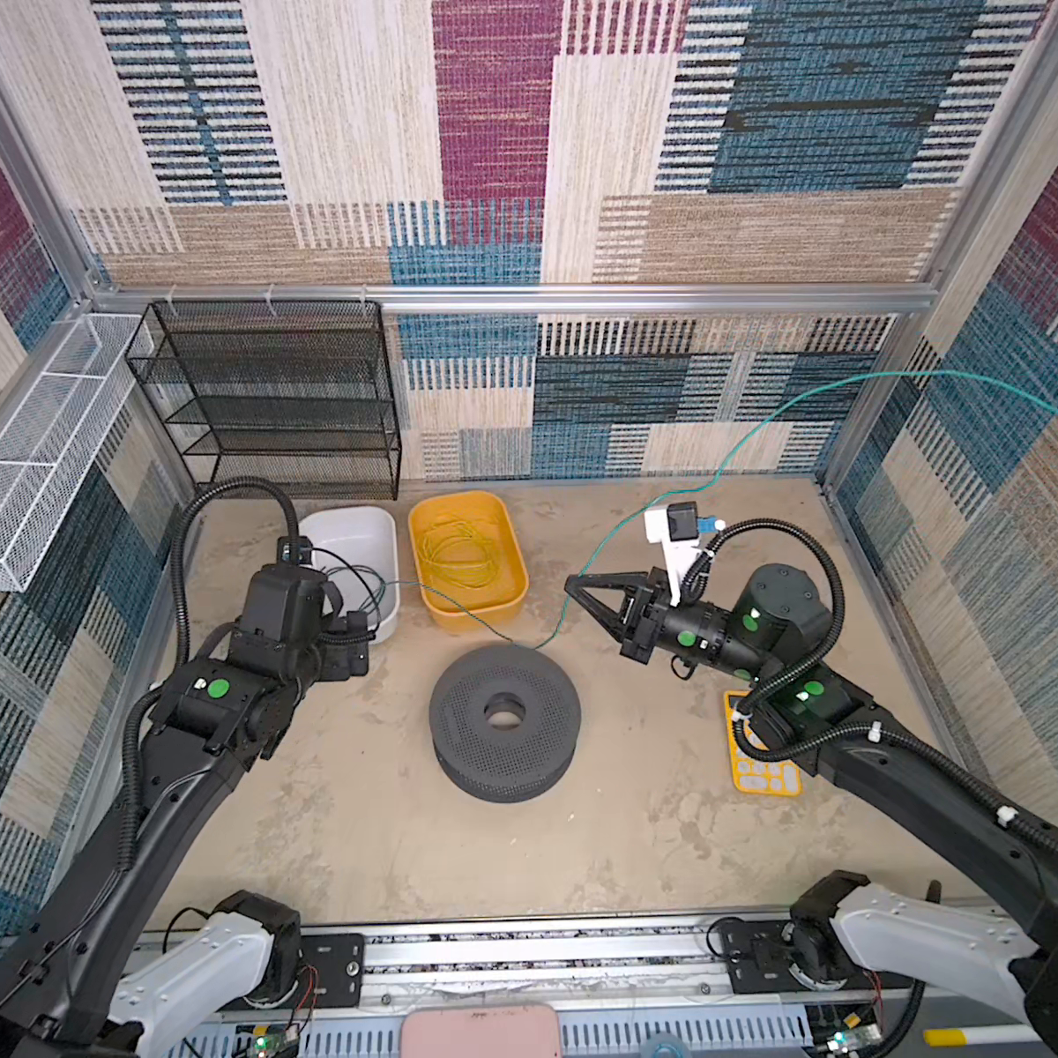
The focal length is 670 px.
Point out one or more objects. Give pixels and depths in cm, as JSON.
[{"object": "black wire shelf rack", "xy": [271, 399], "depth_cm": 113.0}]
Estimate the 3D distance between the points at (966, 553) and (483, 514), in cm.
71.4
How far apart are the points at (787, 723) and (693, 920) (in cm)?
38.0
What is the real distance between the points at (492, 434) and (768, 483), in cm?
53.6
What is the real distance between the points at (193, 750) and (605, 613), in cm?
38.7
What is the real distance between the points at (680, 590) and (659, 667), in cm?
41.6
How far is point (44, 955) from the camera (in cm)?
39.0
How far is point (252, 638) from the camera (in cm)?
54.4
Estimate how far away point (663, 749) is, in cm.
91.1
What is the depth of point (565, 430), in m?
1.201
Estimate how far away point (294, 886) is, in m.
0.801
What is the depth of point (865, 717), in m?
0.555
